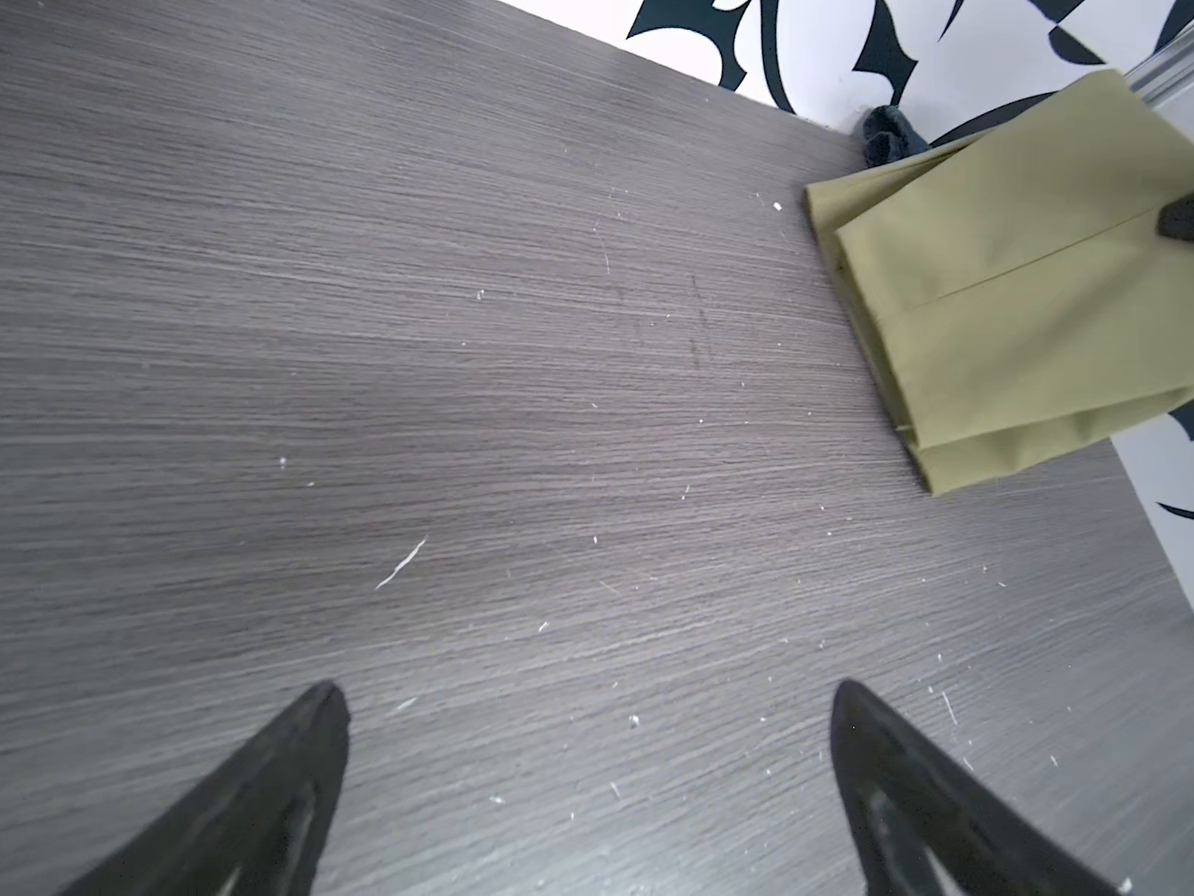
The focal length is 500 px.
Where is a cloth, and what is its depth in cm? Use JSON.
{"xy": [1043, 325], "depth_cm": 30.8}
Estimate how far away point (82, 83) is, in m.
0.201
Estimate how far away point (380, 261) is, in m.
0.231
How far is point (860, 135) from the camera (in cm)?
52.7
